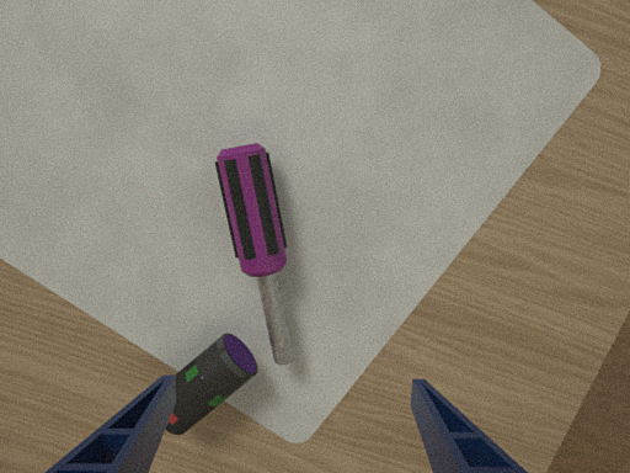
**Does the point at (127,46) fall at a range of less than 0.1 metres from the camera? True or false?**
False.

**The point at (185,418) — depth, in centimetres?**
About 24.1 centimetres.

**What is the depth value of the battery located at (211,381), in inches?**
About 9.3 inches.

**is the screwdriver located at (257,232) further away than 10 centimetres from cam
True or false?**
True.

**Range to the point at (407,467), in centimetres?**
About 27.7 centimetres.

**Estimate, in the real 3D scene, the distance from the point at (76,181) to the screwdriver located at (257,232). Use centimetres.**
About 9.6 centimetres.

